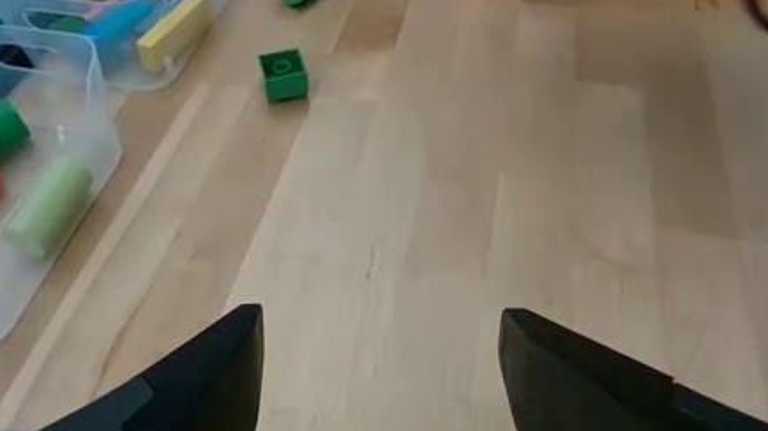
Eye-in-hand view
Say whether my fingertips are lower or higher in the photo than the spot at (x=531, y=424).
higher
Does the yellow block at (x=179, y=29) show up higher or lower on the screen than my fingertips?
higher
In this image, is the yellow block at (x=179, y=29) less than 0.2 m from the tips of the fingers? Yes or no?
no
